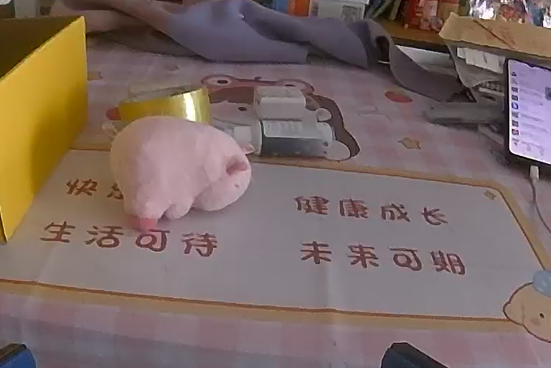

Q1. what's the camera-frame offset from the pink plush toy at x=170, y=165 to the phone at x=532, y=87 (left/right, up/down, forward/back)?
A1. 0.42 metres to the right, 0.12 metres up, 0.16 metres forward

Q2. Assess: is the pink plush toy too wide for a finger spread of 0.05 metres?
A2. yes

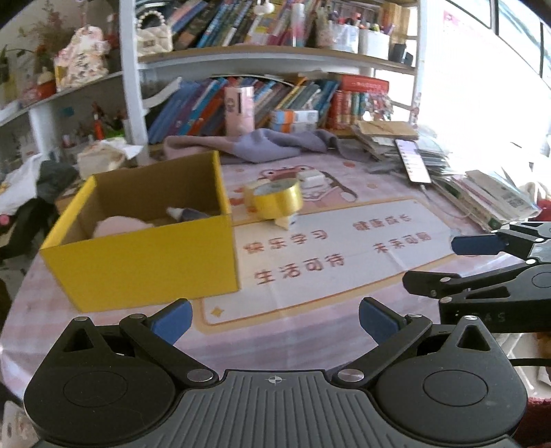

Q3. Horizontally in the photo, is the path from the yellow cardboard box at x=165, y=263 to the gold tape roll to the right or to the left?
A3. right

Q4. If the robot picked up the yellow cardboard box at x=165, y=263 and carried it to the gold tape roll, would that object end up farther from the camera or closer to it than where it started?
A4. farther

